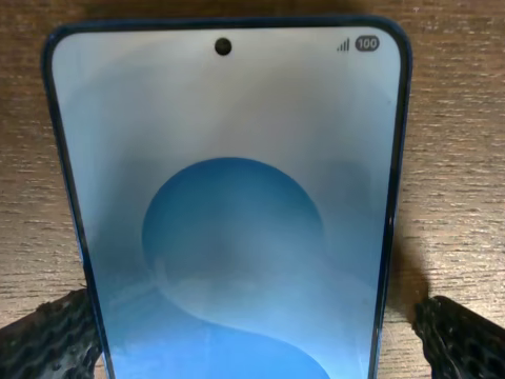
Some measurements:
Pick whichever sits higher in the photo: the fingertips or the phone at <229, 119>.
The phone at <229, 119>
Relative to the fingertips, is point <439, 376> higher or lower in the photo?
Lower
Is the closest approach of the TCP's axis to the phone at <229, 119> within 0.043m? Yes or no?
No
